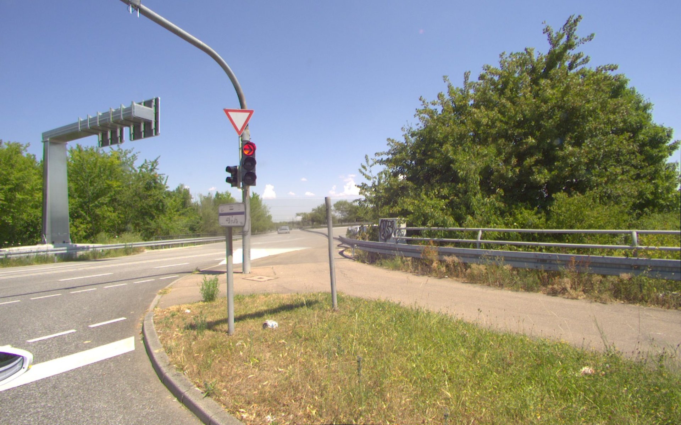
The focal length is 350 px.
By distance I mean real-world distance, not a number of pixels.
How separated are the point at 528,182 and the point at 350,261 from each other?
5674 millimetres

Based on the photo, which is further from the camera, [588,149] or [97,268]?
[97,268]

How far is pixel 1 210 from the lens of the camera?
2209 cm

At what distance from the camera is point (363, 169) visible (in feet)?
63.0

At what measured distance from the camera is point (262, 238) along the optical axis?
4443mm

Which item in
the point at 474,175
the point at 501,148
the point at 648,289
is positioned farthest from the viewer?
the point at 501,148

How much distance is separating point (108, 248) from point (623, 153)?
2834cm

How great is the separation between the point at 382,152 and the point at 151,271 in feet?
28.3

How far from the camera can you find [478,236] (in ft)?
25.8

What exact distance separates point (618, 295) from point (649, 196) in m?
6.05

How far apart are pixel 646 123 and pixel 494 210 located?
20.3 feet

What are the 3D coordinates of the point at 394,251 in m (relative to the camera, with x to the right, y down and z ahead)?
(1.48, 0.87, 9.69)

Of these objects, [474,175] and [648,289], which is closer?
[648,289]

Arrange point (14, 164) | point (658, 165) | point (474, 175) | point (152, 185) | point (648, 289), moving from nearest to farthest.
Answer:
point (648, 289) → point (474, 175) → point (658, 165) → point (14, 164) → point (152, 185)

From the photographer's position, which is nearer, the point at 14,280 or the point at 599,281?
the point at 599,281

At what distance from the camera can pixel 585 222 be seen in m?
7.90

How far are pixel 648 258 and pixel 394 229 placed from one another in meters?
5.71

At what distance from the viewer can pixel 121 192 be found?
1307 inches

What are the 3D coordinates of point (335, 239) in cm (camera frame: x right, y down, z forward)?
(-8, 31, 531)

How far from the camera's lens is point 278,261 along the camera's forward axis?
12.2m

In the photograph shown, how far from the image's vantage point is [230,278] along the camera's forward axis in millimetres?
9061

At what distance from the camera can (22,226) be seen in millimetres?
25663

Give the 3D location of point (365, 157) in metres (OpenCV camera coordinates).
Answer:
(1.34, -3.25, 18.95)
